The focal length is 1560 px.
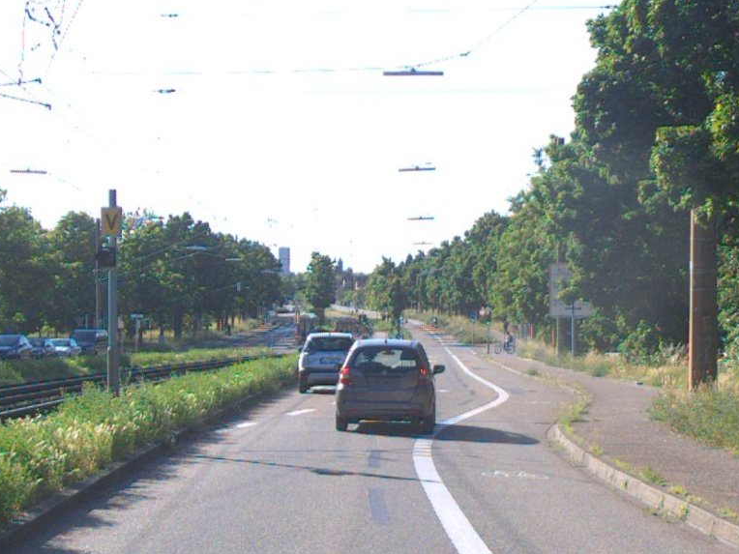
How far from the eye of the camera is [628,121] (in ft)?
80.6

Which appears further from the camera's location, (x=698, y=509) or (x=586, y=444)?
(x=586, y=444)

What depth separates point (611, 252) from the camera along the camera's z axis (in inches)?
2425

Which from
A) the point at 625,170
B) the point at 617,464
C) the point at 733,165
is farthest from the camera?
the point at 625,170

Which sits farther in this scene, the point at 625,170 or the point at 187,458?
the point at 625,170

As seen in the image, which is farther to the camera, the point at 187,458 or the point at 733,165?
the point at 733,165

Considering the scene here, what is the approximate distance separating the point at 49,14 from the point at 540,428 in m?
12.1

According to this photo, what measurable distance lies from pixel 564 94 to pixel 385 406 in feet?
25.7

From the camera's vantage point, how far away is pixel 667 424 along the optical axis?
26332 millimetres

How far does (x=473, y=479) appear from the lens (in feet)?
58.4

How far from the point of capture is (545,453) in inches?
880

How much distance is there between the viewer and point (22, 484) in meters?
11.9

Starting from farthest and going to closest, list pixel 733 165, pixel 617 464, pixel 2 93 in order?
1. pixel 2 93
2. pixel 733 165
3. pixel 617 464

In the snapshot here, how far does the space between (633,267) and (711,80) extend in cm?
2880

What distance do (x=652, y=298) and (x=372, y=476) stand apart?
39357 mm

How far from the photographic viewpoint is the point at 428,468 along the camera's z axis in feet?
62.8

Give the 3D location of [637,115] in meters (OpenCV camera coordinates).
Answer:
(4.20, -2.40, 24.51)

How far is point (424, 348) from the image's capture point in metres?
26.7

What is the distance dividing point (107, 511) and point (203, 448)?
8016 millimetres

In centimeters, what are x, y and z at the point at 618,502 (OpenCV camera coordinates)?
(249, 215, 1556)

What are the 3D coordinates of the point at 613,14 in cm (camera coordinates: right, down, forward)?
(386, -394, 2486)

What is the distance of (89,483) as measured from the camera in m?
15.1

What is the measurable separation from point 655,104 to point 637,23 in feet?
4.79
